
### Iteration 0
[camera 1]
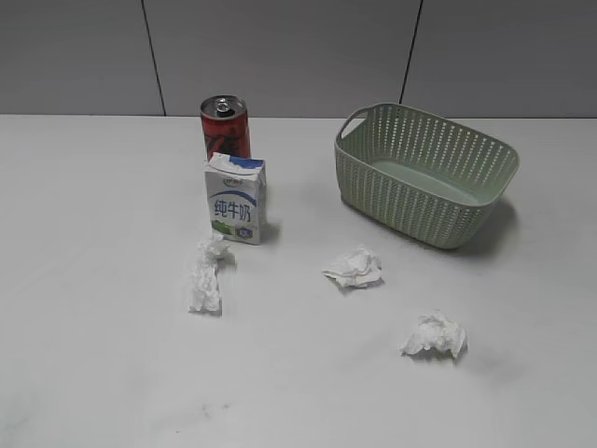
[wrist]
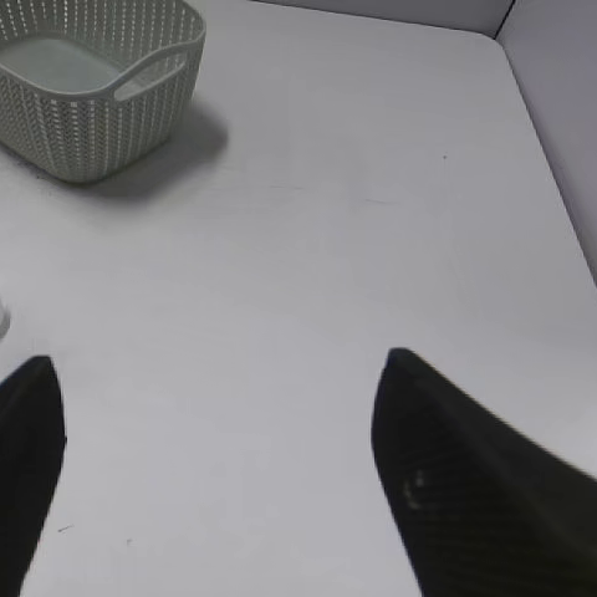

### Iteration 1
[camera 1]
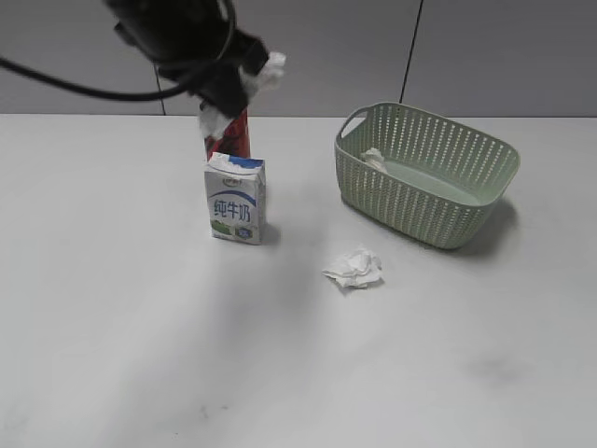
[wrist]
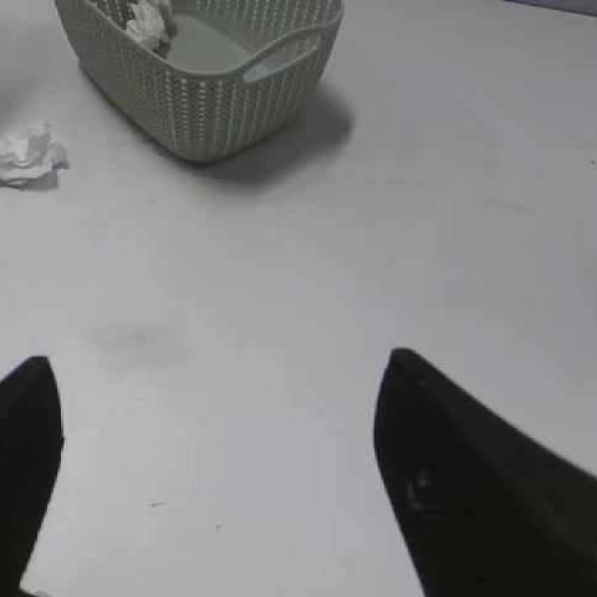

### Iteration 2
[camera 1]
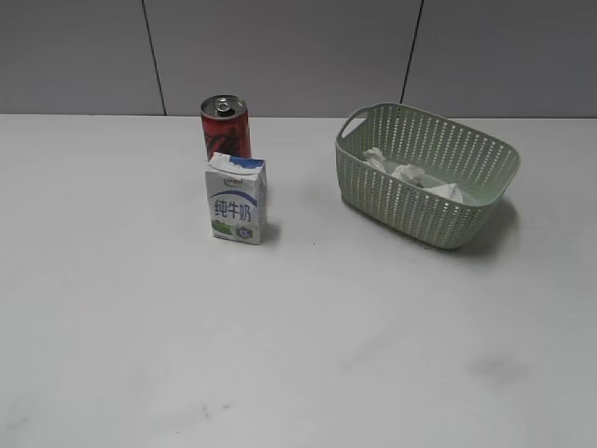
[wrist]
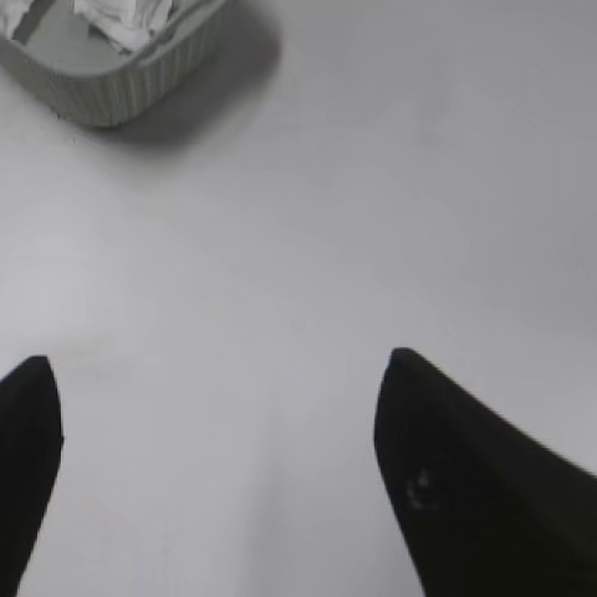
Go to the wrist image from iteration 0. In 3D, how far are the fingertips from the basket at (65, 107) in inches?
11.7 in
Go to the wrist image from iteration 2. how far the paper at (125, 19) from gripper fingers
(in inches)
12.9 in
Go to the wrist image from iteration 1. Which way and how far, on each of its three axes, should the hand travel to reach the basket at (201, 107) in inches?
left: 0.3 in / up: 0.4 in / forward: 11.6 in
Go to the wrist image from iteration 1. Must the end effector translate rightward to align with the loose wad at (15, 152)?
no
